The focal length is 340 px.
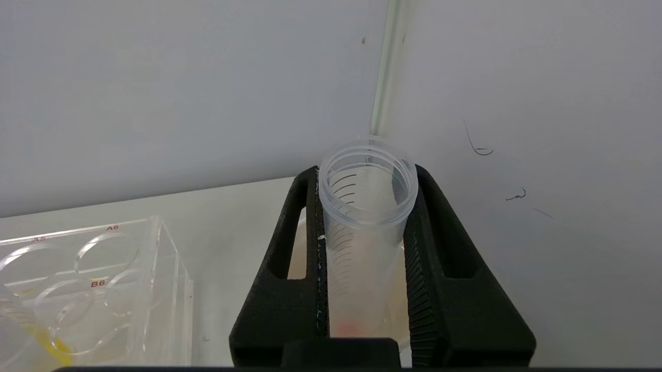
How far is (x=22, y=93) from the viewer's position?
236 mm

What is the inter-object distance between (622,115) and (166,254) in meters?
0.238

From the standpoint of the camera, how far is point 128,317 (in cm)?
19.8

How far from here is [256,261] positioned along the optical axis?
262 mm

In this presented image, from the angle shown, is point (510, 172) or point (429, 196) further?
point (510, 172)

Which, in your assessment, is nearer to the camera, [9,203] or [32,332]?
[32,332]

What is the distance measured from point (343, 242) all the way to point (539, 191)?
0.393 ft

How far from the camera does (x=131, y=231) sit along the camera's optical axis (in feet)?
0.631

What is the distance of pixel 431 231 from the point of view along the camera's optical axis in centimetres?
9.5

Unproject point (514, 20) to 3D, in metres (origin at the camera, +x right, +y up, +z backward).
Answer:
(0.090, 0.085, -0.167)

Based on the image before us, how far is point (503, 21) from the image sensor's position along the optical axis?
17.3 centimetres

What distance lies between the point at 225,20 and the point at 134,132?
0.120m

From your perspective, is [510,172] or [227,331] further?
[227,331]

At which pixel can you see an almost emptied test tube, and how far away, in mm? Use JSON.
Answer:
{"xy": [364, 227], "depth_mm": 102}

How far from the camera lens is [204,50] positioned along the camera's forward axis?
0.252 metres

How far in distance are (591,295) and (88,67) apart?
0.332 meters

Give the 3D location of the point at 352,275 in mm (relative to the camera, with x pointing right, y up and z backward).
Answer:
(7, -31, -121)

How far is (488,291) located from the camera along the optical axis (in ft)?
0.255
